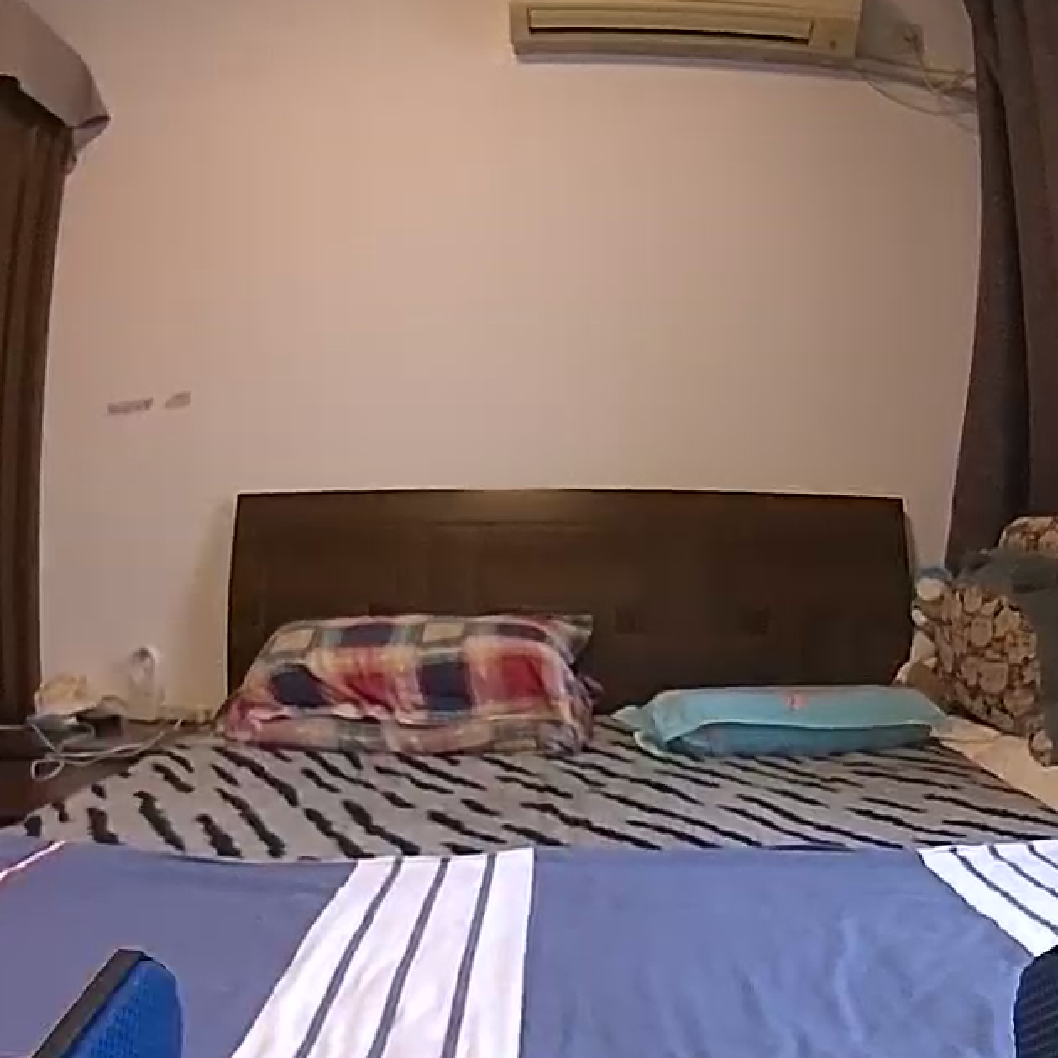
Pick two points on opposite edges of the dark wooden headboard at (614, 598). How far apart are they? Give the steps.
Real size: about 148.4 cm
Opposite edges: (229, 598), (907, 598)
Apparent size = 907 - 229 = 678 px
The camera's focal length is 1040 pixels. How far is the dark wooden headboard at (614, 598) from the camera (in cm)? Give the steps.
Depth = focal length * real size / apparent size = 1040 * 148.4 / 678 = 227.6 cm
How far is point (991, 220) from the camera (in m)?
2.04
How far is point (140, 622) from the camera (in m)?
2.26
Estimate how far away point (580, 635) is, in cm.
213.3
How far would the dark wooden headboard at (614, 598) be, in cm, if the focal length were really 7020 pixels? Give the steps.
Depth = focal length * real size / apparent size = 7020 * 148.4 / 678 = 1536.5 cm
